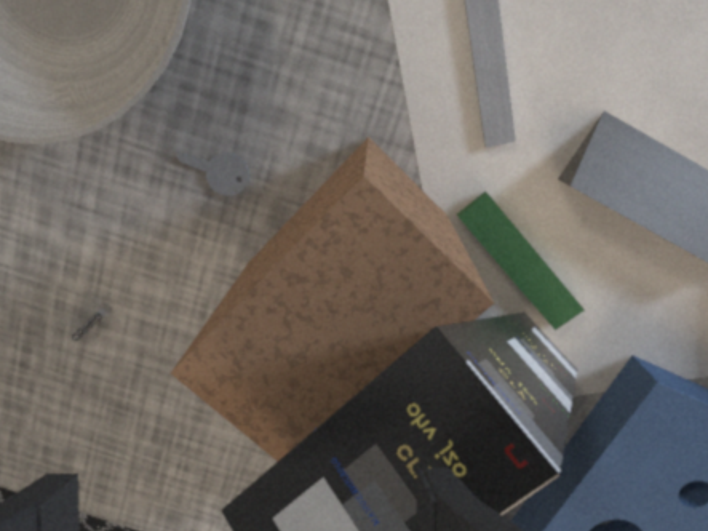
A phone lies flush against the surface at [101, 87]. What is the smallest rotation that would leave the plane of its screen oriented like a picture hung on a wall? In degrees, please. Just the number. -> 48
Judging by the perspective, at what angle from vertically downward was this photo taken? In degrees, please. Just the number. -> 19
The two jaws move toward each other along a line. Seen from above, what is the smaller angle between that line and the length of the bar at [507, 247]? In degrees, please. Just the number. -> 48
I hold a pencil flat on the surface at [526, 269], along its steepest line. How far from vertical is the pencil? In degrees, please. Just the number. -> 90
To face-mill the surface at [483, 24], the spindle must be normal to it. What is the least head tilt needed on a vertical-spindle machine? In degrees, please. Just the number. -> 0
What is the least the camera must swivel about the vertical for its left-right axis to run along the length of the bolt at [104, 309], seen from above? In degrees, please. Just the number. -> 41
